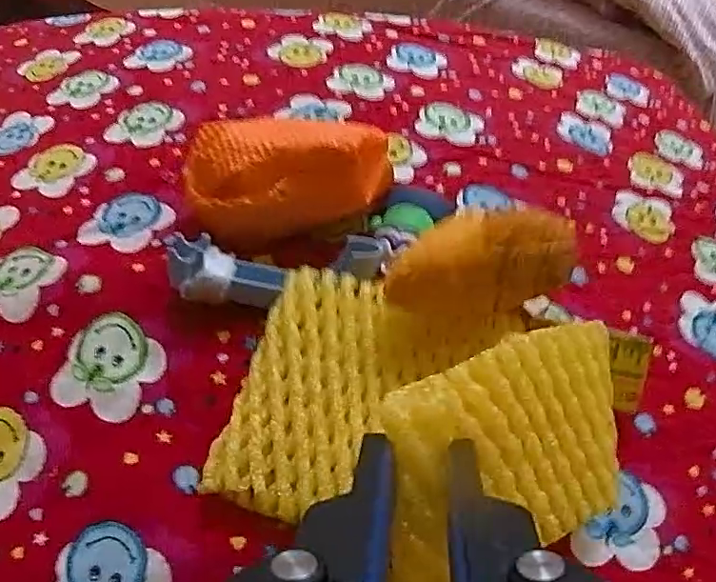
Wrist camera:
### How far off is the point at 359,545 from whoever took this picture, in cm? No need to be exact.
Estimated at 8 cm.

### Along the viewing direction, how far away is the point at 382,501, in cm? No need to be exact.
The point at 382,501 sits about 10 cm away.

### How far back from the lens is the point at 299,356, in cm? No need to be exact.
Its depth is about 17 cm.

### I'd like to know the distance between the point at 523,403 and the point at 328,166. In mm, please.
~112 mm

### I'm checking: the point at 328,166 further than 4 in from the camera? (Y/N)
Y

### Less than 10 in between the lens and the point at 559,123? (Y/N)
N

